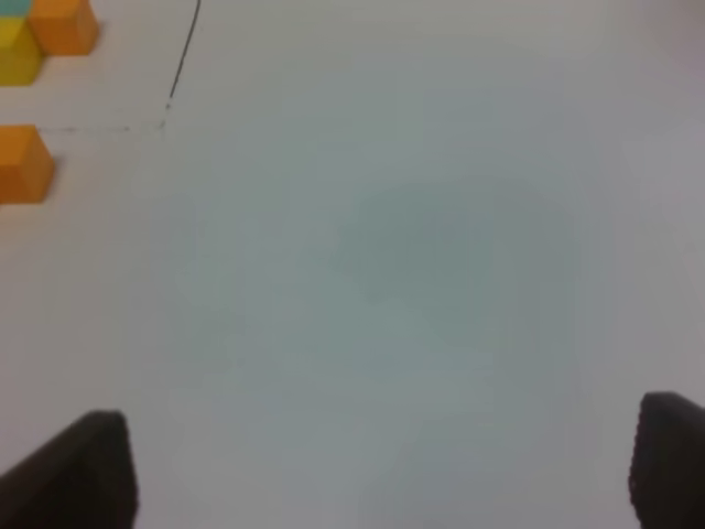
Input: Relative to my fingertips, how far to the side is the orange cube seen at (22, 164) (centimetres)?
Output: Something like 18.1 cm to the left.
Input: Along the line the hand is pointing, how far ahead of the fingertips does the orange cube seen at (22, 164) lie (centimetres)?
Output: About 27.9 cm along the axis.
